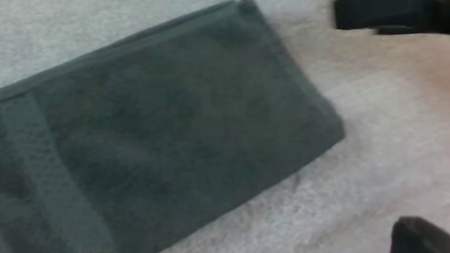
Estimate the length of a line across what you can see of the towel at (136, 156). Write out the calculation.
Real size ≈ 14.1 cm
Endpoints: (81, 58), (183, 238)
Size in pixels = √((183 - 81)² + (238 - 58)²) = 207 px
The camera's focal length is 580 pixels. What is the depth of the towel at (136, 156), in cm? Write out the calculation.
Distance = focal length × real size / size in pixels = 580 × 14.1 / 207 = 39.5 cm
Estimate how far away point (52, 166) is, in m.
0.368
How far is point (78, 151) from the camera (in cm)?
37.9
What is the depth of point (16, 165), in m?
0.359
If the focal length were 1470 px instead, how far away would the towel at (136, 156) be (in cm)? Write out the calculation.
Distance = focal length × real size / size in pixels = 1470 × 14.1 / 207 = 100.1 cm
